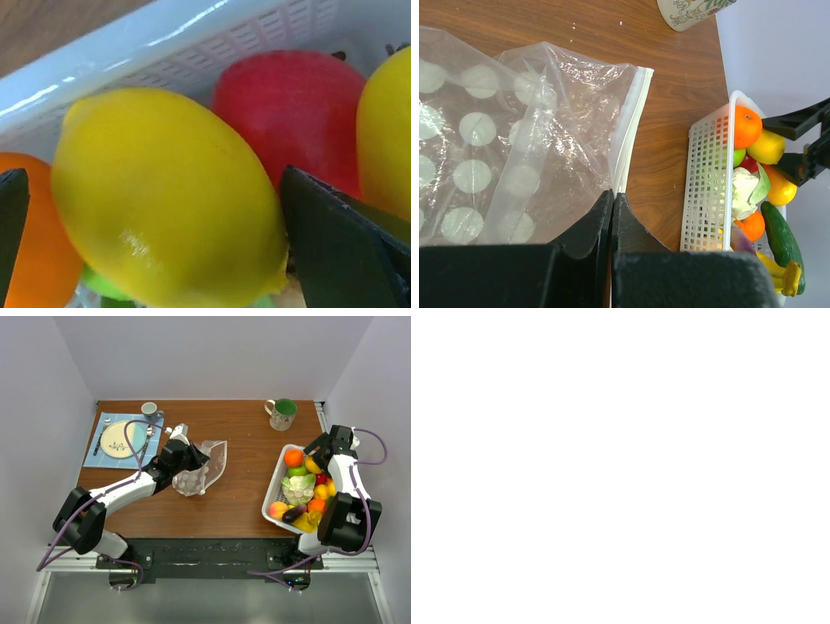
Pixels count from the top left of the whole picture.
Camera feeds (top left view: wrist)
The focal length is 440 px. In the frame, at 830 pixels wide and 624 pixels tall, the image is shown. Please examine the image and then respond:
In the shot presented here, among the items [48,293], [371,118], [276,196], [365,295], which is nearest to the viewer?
[365,295]

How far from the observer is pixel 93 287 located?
20.4cm

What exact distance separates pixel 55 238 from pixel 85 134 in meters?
0.06

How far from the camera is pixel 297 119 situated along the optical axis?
6.16 inches

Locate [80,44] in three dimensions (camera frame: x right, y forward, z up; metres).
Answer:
(-0.040, 0.136, 0.035)

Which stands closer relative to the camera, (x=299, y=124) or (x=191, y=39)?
(x=191, y=39)

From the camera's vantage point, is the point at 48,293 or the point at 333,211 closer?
the point at 333,211

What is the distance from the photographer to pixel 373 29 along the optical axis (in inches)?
6.93

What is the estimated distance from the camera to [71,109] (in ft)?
0.49

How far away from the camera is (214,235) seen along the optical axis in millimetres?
127

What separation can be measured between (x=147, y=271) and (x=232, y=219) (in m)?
0.03

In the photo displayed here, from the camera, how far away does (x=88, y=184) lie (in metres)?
0.13

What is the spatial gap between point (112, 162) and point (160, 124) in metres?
0.02

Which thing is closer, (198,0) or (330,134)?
(198,0)

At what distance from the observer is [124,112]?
0.442ft

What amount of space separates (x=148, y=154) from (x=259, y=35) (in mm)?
59

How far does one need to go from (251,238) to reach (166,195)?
2.8 cm

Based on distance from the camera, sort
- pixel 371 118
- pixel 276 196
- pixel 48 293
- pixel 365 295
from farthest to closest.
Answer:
pixel 48 293 > pixel 276 196 > pixel 371 118 > pixel 365 295

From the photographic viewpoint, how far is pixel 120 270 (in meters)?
0.13

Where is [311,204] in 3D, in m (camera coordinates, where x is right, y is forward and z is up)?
(0.028, 0.123, -0.013)

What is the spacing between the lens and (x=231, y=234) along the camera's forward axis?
129 millimetres

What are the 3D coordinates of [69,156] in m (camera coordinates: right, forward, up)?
(-0.044, 0.138, -0.001)

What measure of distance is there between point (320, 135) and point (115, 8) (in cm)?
14.4
